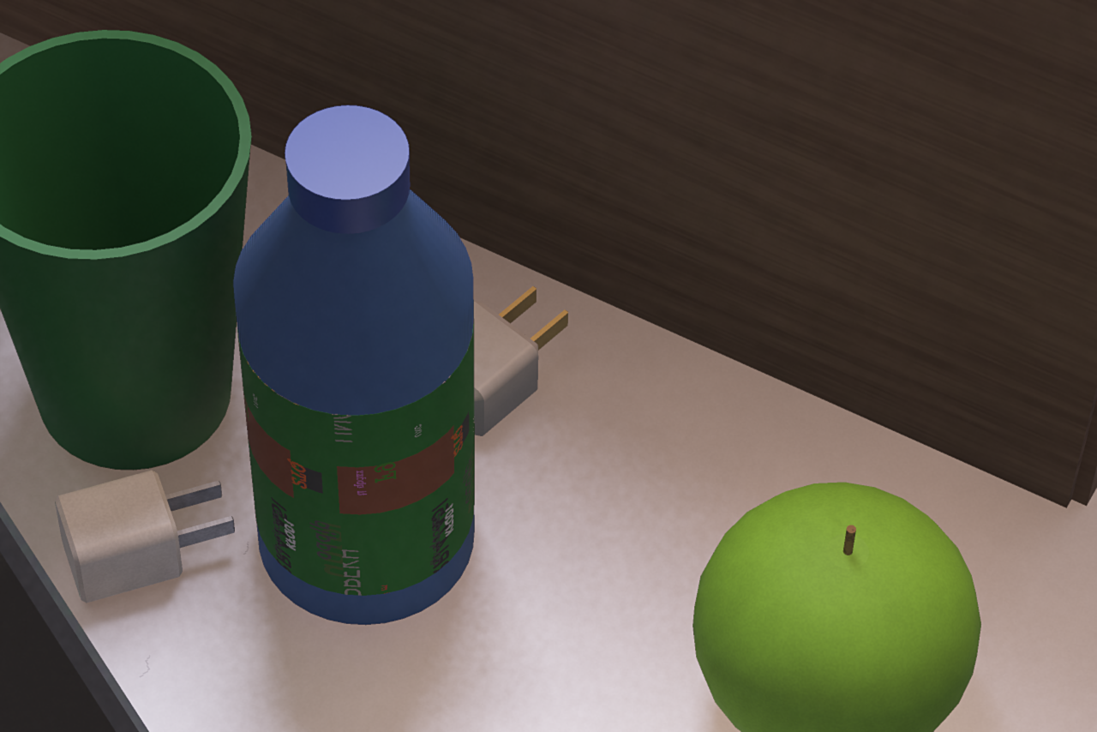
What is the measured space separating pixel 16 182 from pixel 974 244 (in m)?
0.263

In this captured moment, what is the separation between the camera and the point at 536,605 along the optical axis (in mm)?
916

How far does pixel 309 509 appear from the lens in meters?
0.871

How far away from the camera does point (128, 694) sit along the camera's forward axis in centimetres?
89.7

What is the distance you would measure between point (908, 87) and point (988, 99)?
0.023 m

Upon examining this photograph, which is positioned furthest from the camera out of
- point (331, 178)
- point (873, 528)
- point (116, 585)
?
point (116, 585)

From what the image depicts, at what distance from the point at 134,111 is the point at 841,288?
20.2 centimetres

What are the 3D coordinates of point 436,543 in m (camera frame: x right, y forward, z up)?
(-0.030, 0.893, -0.048)

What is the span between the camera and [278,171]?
1.010m

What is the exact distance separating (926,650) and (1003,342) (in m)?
0.102

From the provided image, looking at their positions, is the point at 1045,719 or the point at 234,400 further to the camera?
the point at 234,400

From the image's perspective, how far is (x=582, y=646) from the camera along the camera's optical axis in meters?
0.908

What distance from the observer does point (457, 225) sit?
0.991 metres

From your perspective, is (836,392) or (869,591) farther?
(836,392)

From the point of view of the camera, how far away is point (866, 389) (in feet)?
3.105

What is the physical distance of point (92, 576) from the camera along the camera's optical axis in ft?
2.959

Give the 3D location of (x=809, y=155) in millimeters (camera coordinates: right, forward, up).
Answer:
(70, 884, 56)
